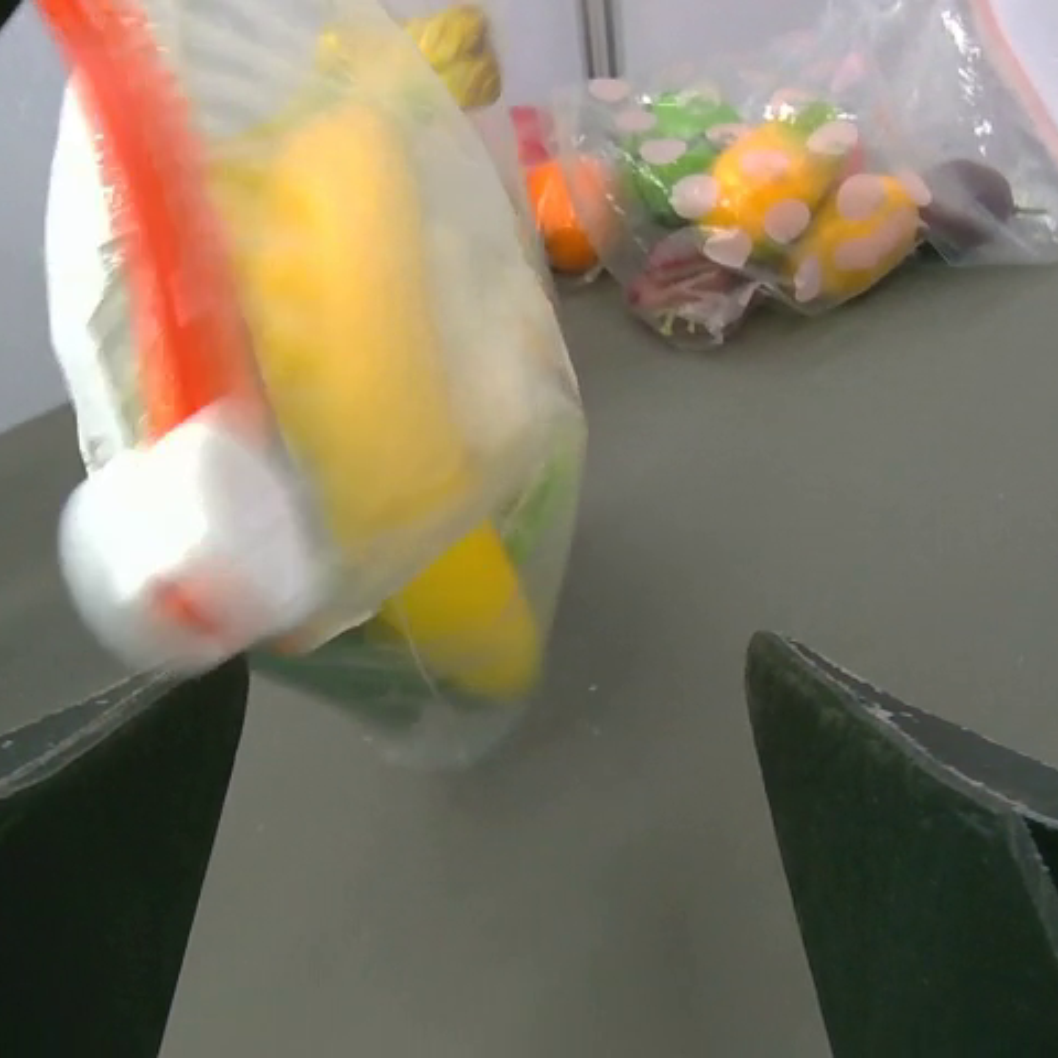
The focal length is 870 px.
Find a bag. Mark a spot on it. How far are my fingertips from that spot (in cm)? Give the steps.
Where the fingertips would meet: pixel (496, 654), depth ≈ 14.9 cm
Bag: pixel (779, 175), depth ≈ 45.9 cm
Ahead = object depth − fingertip depth = 45.9 − 14.9 = 31.0 cm
Right of the fingertips ≈ 14.3 cm
Down from the fingertips ≈ -21.3 cm
Straight-line distance = √(ahead² + right² + down²) = √(31.0² + 14.3² + (-21.3)²) = 40.2 cm
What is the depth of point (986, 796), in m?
0.08
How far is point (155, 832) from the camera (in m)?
0.11
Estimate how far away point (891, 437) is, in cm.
43.5
